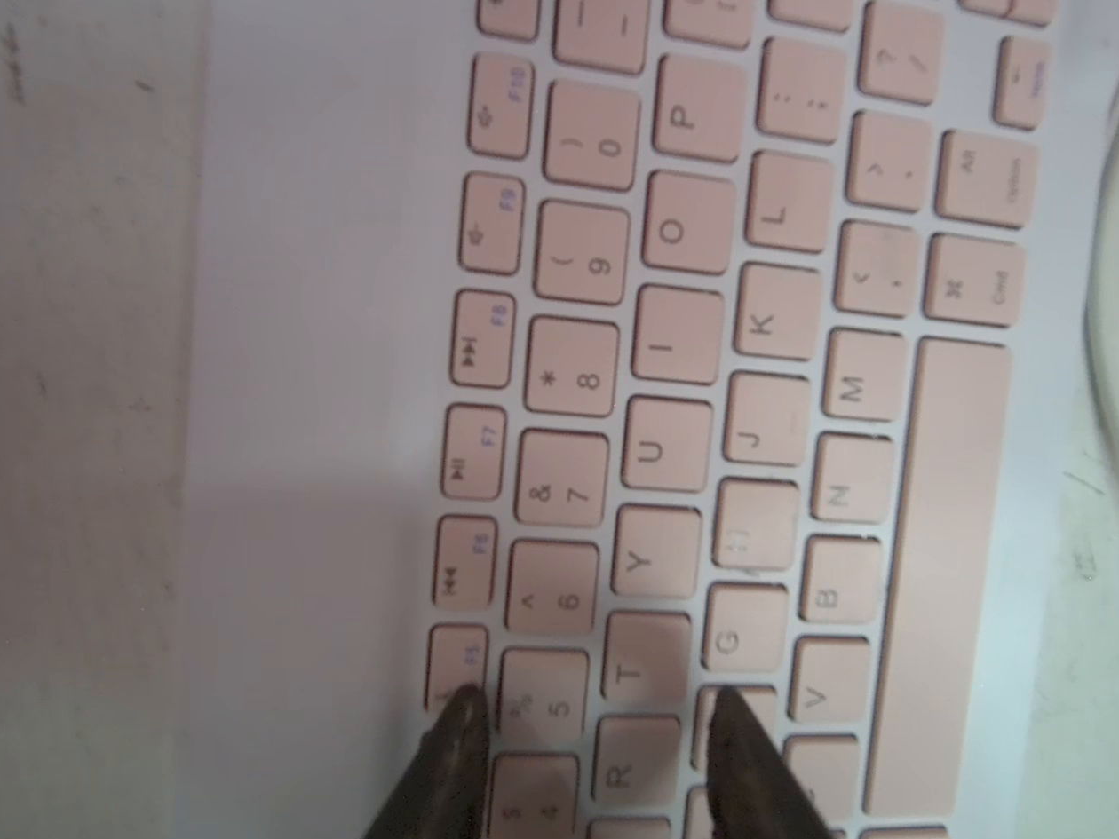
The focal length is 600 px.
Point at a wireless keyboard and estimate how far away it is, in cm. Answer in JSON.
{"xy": [308, 320], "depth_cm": 8.9}
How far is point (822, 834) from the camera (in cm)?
6.5
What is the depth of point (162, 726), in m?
0.091
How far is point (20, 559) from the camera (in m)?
0.087
